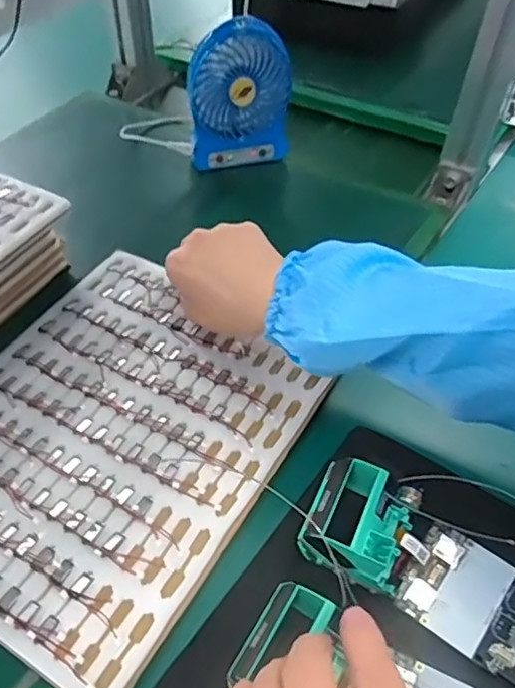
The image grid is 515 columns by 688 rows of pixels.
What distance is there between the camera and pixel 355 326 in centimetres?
33.2

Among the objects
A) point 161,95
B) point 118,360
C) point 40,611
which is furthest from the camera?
point 161,95

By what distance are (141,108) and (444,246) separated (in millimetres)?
429

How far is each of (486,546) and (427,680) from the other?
0.10m

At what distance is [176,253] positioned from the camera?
0.42 m

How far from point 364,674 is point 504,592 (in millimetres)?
183

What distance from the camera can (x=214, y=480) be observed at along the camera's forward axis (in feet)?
1.23

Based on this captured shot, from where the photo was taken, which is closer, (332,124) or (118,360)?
(118,360)

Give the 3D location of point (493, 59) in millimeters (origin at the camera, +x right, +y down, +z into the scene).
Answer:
(208, -251, 573)

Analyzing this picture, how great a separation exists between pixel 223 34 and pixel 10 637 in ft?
1.80

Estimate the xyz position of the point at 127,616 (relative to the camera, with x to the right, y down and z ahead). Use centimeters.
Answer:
(-7.5, 15.9, 31.0)

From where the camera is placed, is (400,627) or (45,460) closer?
(400,627)

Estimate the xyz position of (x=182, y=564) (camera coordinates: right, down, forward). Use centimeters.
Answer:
(-4.6, 13.6, 33.3)

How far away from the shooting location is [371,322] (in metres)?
0.33

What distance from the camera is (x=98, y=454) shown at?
385mm

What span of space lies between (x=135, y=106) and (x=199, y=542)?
0.59 m

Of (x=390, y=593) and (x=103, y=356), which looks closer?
(x=390, y=593)

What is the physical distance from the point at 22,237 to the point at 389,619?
375 millimetres

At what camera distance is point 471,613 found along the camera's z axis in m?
0.34

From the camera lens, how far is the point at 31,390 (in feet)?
1.38

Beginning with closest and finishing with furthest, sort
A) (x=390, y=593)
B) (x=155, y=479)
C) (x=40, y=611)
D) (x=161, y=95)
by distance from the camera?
(x=40, y=611) < (x=390, y=593) < (x=155, y=479) < (x=161, y=95)

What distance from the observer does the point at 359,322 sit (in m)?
0.33

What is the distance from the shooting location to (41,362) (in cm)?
44.2
